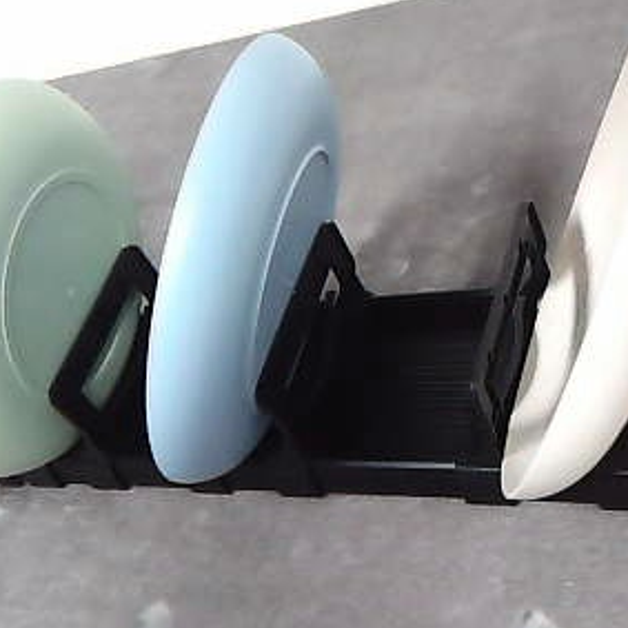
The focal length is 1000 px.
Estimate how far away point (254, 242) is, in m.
0.368
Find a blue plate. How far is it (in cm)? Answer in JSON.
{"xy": [256, 196], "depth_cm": 36.4}
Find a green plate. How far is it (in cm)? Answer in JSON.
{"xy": [14, 211], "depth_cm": 45.4}
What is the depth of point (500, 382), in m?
0.420
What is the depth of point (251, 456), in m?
0.489
